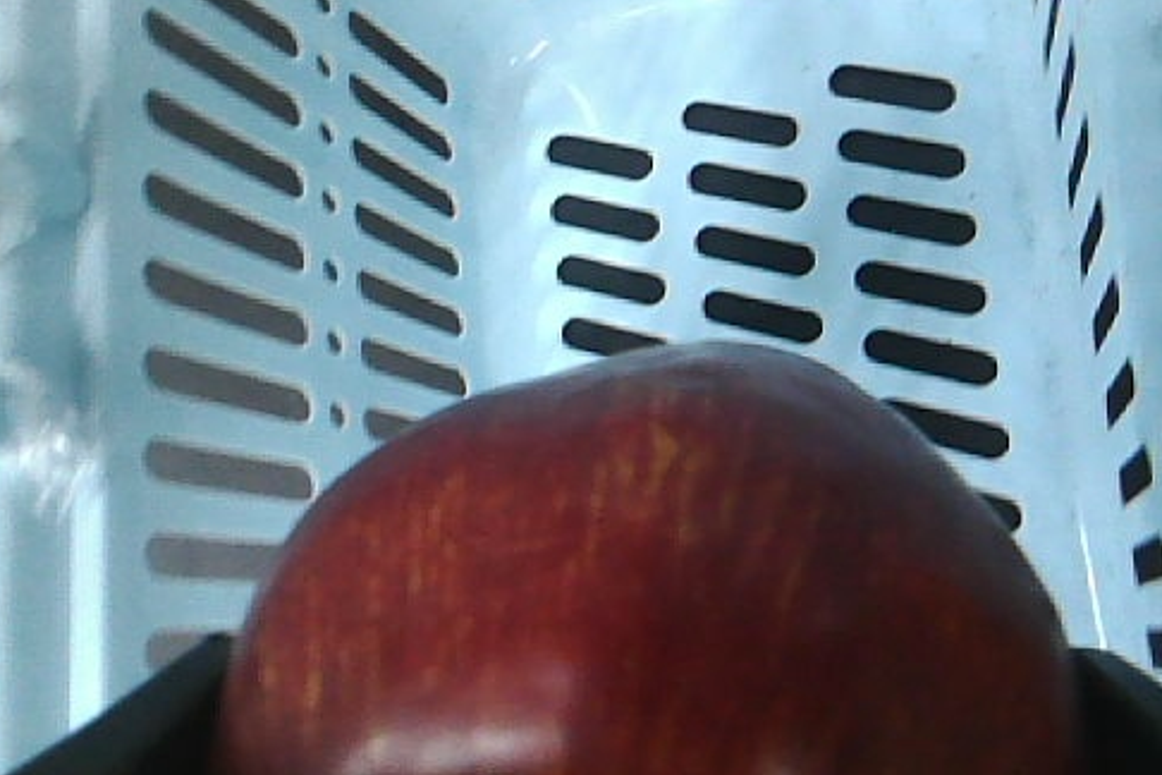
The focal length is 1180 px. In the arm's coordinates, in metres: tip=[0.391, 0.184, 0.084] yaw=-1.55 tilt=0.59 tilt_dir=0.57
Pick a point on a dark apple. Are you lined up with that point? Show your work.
Dark apple: pixel (649, 711)
Where the gripper would land: (667, 734)
Error right in the image ≈ 0.012 m
Error up in the image ≈ 0.007 m
Image right, in the arm's axes = (cos(yaw), sin(yaw)) = (cos(-1.55), sin(-1.55)) = (0.021, -1.000)
Image up, in the arm's axes = (-sin(yaw), cos(yaw)) = (1.000, 0.021)
Move = error right * image right + error up * image up = 0.012 * (0.021, -1.000) + 0.007 * (1.000, 0.021) = (0.007, -0.012) m
New position = tip + move = (0.391, 0.184) + (0.007, -0.012) = (0.398, 0.172) m
Distance to move = sqrt(0.007^2 + (-0.012)^2) = 0.014 m
Lined up (within 0.02 m)? 0.014 < 0.02, so yes
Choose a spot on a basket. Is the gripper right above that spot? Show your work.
Basket: pixel (362, 161)
Where the gripper would land: (667, 734)
Error right in the image ≈ -0.109 m
Error up in the image ≈ 0.110 m
Image right, in the arm's axes = (cos(yaw), sin(yaw)) = (cos(-1.55), sin(-1.55)) = (0.021, -1.000)
Image up, in the arm's axes = (-sin(yaw), cos(yaw)) = (1.000, 0.021)
Move = error right * image right + error up * image up = -0.109 * (0.021, -1.000) + 0.110 * (1.000, 0.021) = (0.108, 0.111) m
New position = tip + move = (0.391, 0.184) + (0.108, 0.111) = (0.499, 0.295) m
Distance to move = sqrt(0.108^2 + 0.111^2) = 0.155 m
Lined up (within 0.02 m)? 0.155 >= 0.02, so no
